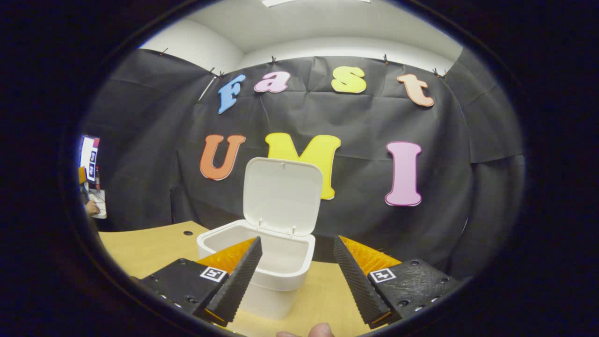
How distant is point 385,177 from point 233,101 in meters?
1.009

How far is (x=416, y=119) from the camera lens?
19.79 inches

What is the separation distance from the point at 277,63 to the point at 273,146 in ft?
2.463

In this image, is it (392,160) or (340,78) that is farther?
(340,78)

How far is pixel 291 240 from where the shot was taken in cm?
35.4

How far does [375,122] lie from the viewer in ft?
1.928

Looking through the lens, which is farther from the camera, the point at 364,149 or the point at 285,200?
the point at 364,149

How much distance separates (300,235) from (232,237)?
180 millimetres

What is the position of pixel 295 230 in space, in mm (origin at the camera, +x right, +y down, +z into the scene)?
(-15, 174, 368)

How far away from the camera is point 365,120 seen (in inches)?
23.77

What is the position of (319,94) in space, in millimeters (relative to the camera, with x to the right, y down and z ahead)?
(93, -467, 677)

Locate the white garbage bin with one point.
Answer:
(262, 267)

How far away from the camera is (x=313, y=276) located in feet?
1.489

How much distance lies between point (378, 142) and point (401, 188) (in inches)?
9.36

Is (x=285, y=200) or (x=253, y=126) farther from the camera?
(x=253, y=126)

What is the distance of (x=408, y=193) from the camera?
482 mm

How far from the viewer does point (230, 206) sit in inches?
27.11

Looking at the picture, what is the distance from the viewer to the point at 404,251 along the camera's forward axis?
0.471 meters
